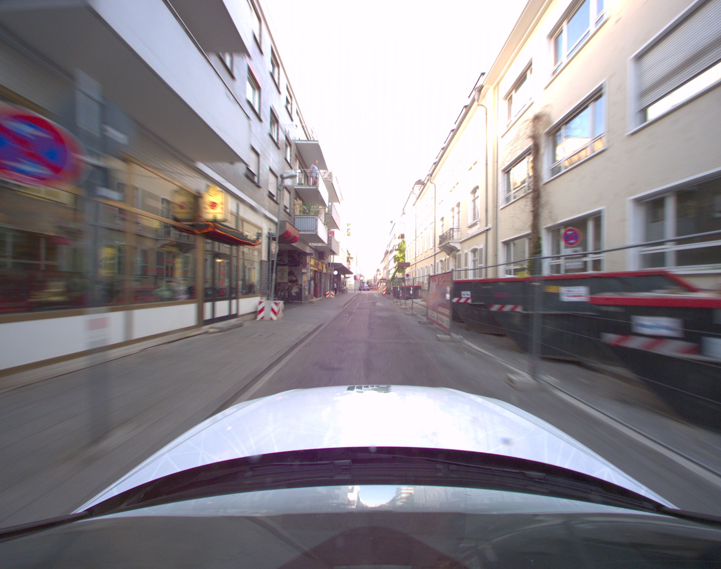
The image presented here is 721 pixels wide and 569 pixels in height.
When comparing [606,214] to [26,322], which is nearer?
[26,322]

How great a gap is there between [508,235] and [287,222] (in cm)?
1136

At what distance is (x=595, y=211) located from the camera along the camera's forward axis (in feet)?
28.8

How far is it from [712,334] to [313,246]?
68.6 ft

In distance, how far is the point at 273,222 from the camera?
1290 cm

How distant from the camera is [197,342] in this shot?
6.33 meters

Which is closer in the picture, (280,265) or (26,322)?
(26,322)

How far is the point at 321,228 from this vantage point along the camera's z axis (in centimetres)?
1729

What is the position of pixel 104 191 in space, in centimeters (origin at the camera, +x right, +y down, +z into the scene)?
(-250, -87, 258)

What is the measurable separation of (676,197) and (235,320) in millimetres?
14140

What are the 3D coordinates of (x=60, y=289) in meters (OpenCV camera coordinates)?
(-4.68, 0.10, 4.13)

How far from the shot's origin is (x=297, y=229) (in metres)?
15.2

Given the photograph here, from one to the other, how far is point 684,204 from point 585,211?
2266 mm

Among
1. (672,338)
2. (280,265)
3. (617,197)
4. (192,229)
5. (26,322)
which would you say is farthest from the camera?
(280,265)

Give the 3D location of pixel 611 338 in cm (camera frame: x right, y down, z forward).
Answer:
(324, 72, 355)

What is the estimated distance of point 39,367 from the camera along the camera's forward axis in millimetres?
3734

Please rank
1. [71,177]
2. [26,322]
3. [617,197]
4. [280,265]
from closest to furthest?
[71,177] < [26,322] < [617,197] < [280,265]

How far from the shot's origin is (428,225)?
1274 inches

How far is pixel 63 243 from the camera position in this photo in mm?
4146

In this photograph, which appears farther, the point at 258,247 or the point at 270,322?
the point at 258,247

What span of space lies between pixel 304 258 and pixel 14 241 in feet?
55.0

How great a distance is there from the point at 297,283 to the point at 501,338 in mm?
15645

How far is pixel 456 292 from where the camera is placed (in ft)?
24.1
